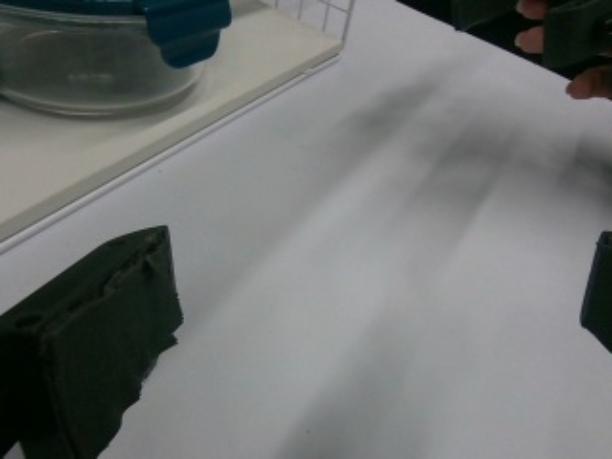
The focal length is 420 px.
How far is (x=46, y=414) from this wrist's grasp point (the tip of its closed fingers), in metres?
0.078

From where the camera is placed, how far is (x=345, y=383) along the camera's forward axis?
0.171 m

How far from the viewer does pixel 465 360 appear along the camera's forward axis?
18.6 cm

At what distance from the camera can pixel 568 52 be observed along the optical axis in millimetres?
163

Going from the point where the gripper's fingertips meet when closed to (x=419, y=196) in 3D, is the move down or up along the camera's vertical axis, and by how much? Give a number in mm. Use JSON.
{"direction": "up", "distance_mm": 29}

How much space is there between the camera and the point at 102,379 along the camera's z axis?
0.069 m

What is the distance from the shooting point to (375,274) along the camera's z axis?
0.212 m

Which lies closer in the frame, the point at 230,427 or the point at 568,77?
the point at 230,427

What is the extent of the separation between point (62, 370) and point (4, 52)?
0.703ft

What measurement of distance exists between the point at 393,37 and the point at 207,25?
0.915 feet

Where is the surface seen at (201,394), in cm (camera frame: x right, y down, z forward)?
(-3.9, 6.2, 16.0)

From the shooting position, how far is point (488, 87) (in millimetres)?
390

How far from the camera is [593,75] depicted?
0.847ft

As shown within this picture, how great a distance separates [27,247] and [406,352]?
0.173 m

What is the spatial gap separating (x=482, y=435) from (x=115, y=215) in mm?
194

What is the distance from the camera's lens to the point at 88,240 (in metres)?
0.198

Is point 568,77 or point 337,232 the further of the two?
point 568,77

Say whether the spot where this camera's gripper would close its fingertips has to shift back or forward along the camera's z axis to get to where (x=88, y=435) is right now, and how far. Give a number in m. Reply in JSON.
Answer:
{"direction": "back", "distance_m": 0.046}

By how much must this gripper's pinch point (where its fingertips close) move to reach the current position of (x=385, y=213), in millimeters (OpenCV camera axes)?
(28, -17, 131)

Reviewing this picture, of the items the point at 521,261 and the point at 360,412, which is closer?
the point at 360,412

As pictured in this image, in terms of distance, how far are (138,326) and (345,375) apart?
114mm

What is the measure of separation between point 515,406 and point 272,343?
0.361ft

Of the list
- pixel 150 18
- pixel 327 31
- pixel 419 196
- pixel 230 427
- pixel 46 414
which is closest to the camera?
pixel 46 414

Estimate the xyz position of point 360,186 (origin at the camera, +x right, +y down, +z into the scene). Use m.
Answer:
(0.034, -0.027, 0.256)

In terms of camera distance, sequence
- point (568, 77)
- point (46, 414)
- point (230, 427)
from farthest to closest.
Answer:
point (568, 77) > point (230, 427) > point (46, 414)

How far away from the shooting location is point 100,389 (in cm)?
6.9

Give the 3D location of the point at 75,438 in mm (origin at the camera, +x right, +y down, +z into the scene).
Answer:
(-34, 31, 63)
